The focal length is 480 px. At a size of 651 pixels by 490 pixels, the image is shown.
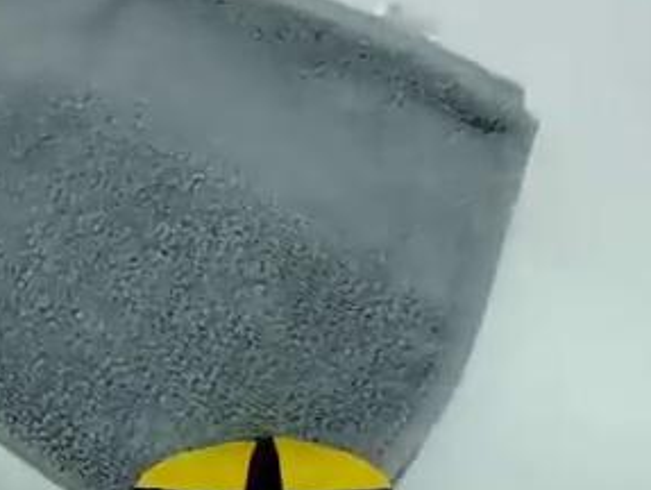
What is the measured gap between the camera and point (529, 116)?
0.171 meters

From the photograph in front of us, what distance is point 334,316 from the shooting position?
13.0 cm

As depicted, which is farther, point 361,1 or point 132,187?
point 361,1

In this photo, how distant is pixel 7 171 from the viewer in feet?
0.409

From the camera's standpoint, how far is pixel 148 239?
12.7 cm

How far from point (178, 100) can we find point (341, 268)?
0.075m

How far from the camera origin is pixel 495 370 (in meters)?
0.147

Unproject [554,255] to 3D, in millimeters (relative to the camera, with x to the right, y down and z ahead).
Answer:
(87, 4, 168)

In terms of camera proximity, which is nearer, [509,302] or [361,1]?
[509,302]

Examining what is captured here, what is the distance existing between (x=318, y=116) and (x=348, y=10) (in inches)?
2.16

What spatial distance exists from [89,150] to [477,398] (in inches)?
5.66

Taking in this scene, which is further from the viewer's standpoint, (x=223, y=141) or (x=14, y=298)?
(x=223, y=141)

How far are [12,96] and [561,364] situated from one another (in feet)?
0.699

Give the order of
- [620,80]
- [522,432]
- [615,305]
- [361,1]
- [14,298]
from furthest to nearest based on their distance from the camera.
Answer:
[620,80], [361,1], [615,305], [522,432], [14,298]

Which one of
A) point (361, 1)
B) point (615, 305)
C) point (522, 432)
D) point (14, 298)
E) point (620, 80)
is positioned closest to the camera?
point (14, 298)

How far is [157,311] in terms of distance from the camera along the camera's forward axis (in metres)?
0.121

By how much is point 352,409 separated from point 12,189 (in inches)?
4.68

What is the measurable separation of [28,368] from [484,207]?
147 millimetres

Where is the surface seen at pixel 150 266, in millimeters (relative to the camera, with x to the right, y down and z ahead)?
(-47, 6, 125)

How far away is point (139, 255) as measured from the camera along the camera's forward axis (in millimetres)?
125

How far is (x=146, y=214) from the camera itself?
12.9 centimetres

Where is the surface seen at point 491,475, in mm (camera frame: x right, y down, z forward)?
(55, 72, 134)

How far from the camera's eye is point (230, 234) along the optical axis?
13.2cm
